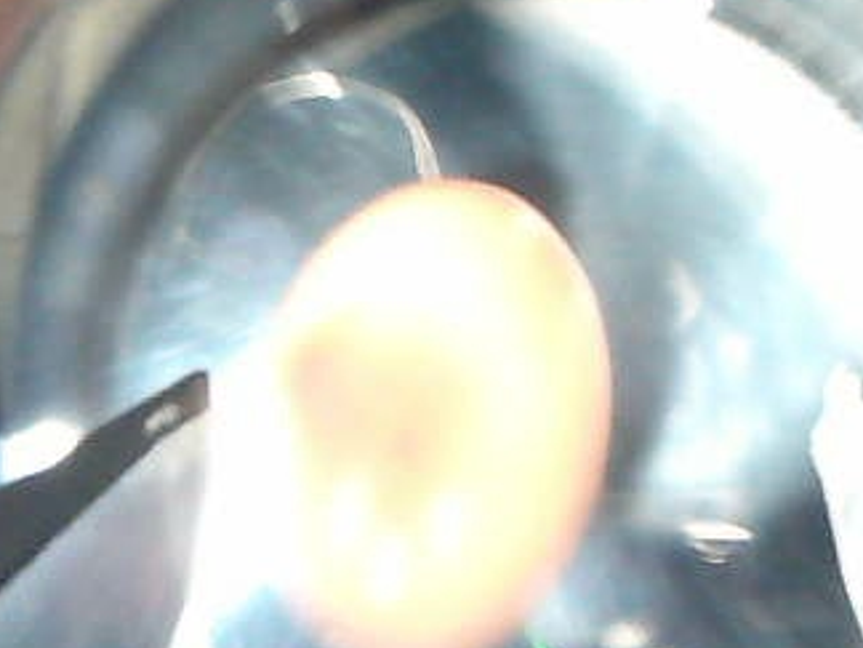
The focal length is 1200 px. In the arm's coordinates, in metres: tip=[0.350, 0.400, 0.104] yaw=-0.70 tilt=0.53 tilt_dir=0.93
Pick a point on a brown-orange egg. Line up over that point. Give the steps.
Brown-orange egg: at (435, 425)
Going straight down, the gripper lands at: (523, 401)
Gap right in the image: about -0.009 m
Gap up in the image: about -0.003 m
Image right, in the arm's axes = (cos(yaw), sin(yaw)) = (cos(-0.70), sin(-0.70)) = (0.765, -0.644)
Image up, in the arm's axes = (-sin(yaw), cos(yaw)) = (0.644, 0.765)
Move = gap right * image right + gap up * image up = -0.009 * (0.765, -0.644) + (-0.003) * (0.644, 0.765) = (-0.009, 0.004) m
Goal = tip + move = (0.350, 0.400) + (-0.009, 0.004) = (0.341, 0.404) m
Distance to move = sqrt((-0.009)^2 + 0.004^2) = 0.010 m
Lined up before moving (within 0.02 m)? 0.010 < 0.02, so yes
